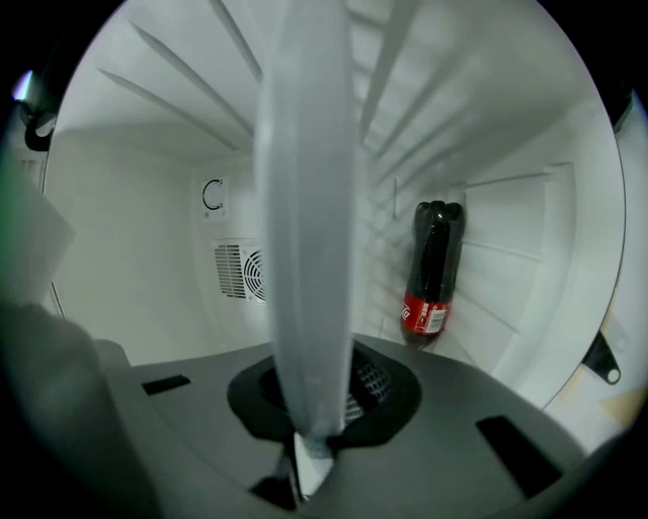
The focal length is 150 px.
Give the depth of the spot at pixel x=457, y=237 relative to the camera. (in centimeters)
The depth is 14.2cm.

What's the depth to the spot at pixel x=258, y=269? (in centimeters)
Roughly 21.7cm.

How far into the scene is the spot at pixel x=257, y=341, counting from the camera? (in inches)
The camera is 9.3in from the spot at pixel x=257, y=341.

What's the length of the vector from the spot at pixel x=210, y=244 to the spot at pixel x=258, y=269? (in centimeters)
Estimated: 9.1cm.

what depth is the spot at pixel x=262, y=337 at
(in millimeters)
Looks like 236mm.

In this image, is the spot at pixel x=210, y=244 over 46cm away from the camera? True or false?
False

